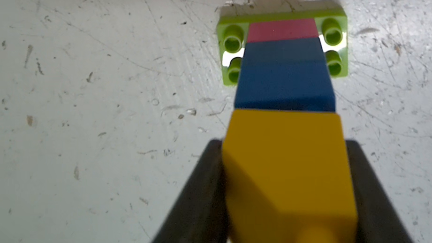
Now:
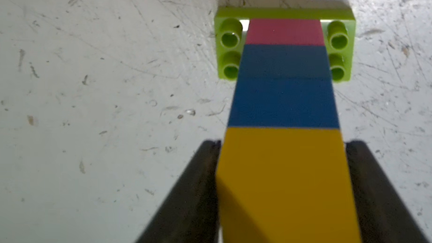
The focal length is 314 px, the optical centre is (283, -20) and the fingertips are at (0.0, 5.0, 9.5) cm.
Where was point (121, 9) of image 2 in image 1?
[132, 5]
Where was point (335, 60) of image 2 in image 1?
[332, 56]
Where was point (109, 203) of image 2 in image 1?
[101, 214]
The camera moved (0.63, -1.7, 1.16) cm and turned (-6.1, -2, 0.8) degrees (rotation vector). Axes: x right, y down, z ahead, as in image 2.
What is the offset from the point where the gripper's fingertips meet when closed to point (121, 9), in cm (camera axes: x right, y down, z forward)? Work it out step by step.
Same point in image 1: (132, 5)
Lens distortion: small
Without the rotation = (132, 5) rotated by (6.1, 2, -0.8) degrees = (146, -27)
Shift in y = -27 − 9 = -36 px
Pixels from centre = -27 − (-20) = -7 px
Depth = (focal length × move down − pixels from centre × move ahead) / shift = (314 × (-1.7) − (-7) × 1.16) / (-36) = (-533.8 − (-8.12)) / (-36) = -525.68 / (-36) = 14.6 cm
Right of the camera ≈ -7.6 cm
Down from the camera ≈ 1.2 cm
Offset = (right, down, depth) − fingertips = (-7.6, 1.2, 14.6) − (0.0, 5.0, 9.5) = (-7.6, -3.8, 5.1) cm
Between the fingers? no
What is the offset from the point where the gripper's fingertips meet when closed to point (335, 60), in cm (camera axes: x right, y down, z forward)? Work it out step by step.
Same point in image 1: (332, 56)
Lens distortion: small
Without the rotation = (332, 56) rotated by (6.1, 2, -0.8) degrees = (343, 21)
Shift in y = 21 − 60 = -39 px
Pixels from centre = 21 − (-20) = 41 px
Depth = (focal length × move down − pixels from centre × move ahead) / shift = (314 × (-1.7) − 41 × 1.16) / (-39) = (-533.8 − 47.56) / (-39) = -581.36 / (-39) = 14.9 cm
Right of the camera ≈ 2.4 cm
Down from the camera ≈ 3.5 cm
Offset = (right, down, depth) − fingertips = (2.4, 3.5, 14.9) − (0.0, 5.0, 9.5) = (2.4, -1.5, 5.4) cm
Between the fingers? no
